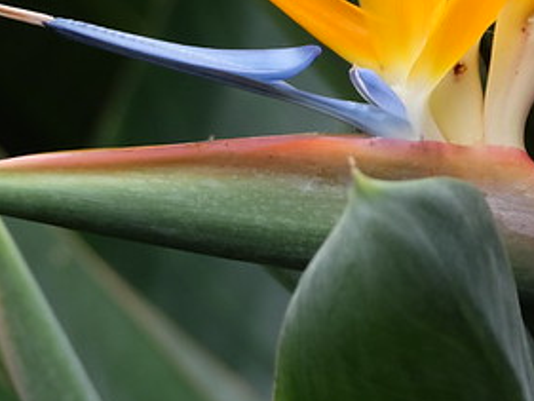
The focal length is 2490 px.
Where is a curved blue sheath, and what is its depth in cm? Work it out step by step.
Location: (244, 75)
Edges: (46, 21), (407, 120)
Apparent size = sqrt((407 - 46)^2 + (120 - 21)^2) = 374 px
Actual size ≈ 7.6 cm
Distance from the camera = focal length * actual size / apparent size = 2490 * 7.6 / 374 = 50.6 cm
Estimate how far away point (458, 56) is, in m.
0.502
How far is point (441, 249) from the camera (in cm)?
44.5
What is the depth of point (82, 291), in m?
0.766
